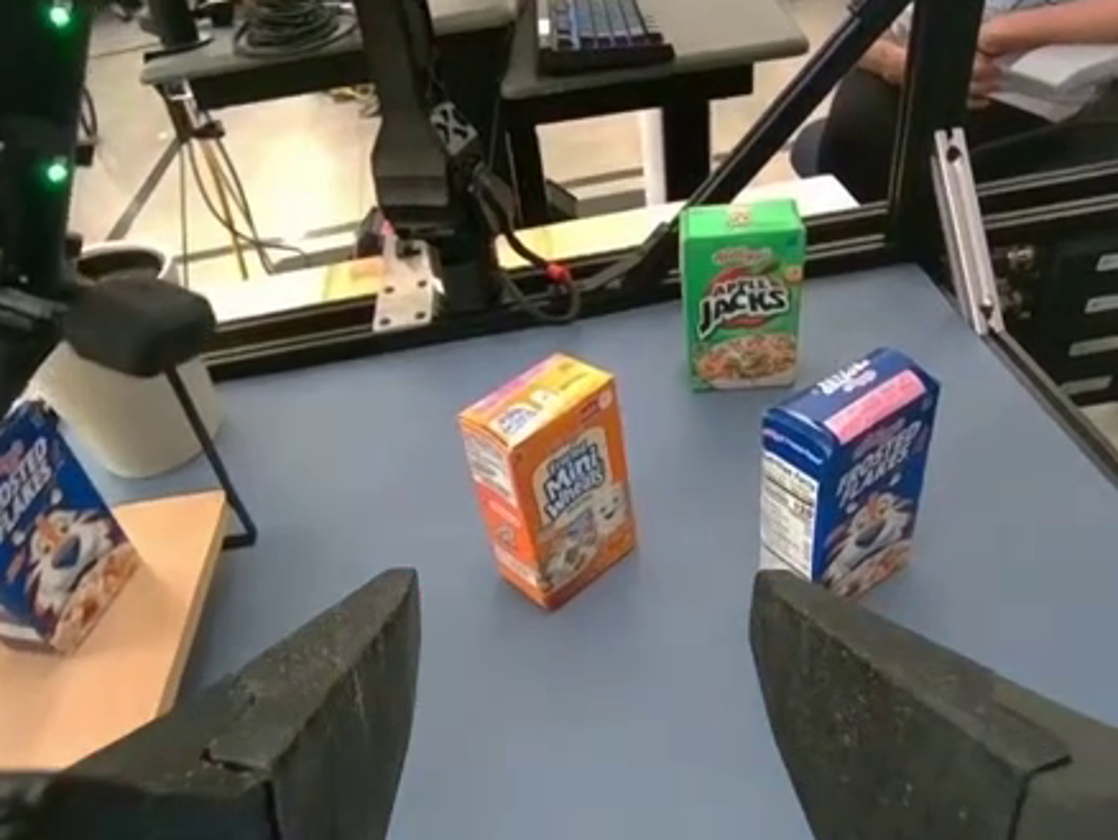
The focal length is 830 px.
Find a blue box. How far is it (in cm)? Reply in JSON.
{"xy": [848, 430], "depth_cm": 35.5}
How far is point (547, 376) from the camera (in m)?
0.42
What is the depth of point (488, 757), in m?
0.40
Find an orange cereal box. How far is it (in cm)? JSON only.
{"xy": [542, 430], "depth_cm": 39.6}
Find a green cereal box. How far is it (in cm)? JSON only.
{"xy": [746, 236], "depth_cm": 50.2}
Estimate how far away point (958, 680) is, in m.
0.07
